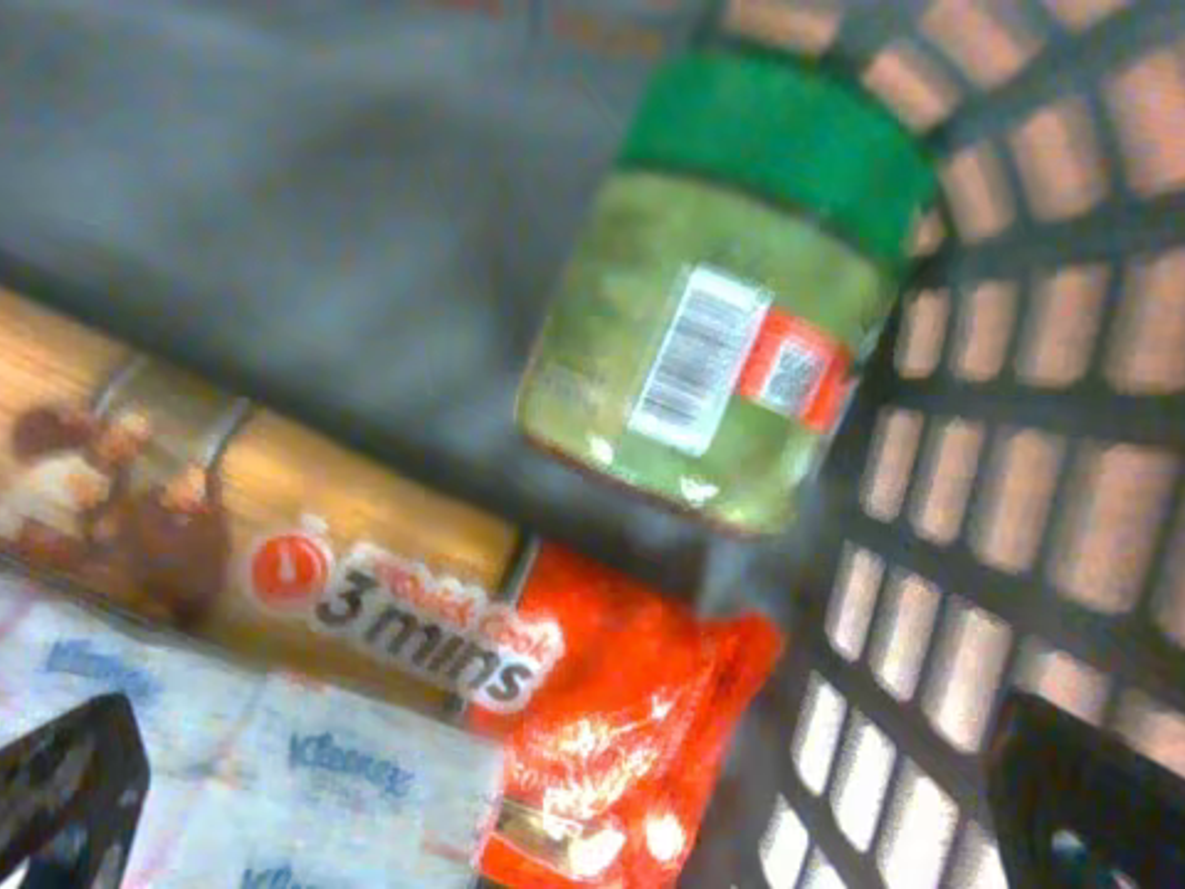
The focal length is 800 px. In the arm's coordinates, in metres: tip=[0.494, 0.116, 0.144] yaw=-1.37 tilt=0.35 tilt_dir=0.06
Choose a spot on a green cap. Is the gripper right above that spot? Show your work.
Green cap: pixel (756, 122)
Where the gripper would land: (554, 538)
Error right in the image ≈ 0.038 m
Error up in the image ≈ 0.092 m
Image right, in the arm's axes = (cos(yaw), sin(yaw)) = (cos(-1.37), sin(-1.37)) = (0.199, -0.980)
Image up, in the arm's axes = (-sin(yaw), cos(yaw)) = (0.980, 0.199)
Move = error right * image right + error up * image up = 0.038 * (0.199, -0.980) + 0.092 * (0.980, 0.199) = (0.098, -0.019) m
Goal = tip + move = (0.494, 0.116) + (0.098, -0.019) = (0.592, 0.097) m
Length of the move = sqrt(0.098^2 + (-0.019)^2) = 0.100 m
Lined up (within 0.02 m)? 0.100 >= 0.02, so no
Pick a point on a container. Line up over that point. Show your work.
Container: pixel (739, 258)
Where the gripper would land: (554, 538)
Error right in the image ≈ 0.034 m
Error up in the image ≈ 0.066 m
Image right, in the arm's axes = (cos(yaw), sin(yaw)) = (cos(-1.37), sin(-1.37)) = (0.199, -0.980)
Image up, in the arm's axes = (-sin(yaw), cos(yaw)) = (0.980, 0.199)
Move = error right * image right + error up * image up = 0.034 * (0.199, -0.980) + 0.066 * (0.980, 0.199) = (0.071, -0.020) m
Goal = tip + move = (0.494, 0.116) + (0.071, -0.020) = (0.565, 0.096) m
Length of the move = sqrt(0.071^2 + (-0.020)^2) = 0.074 m
Lined up before the move (within 0.02 m)? 0.074 >= 0.02, so no
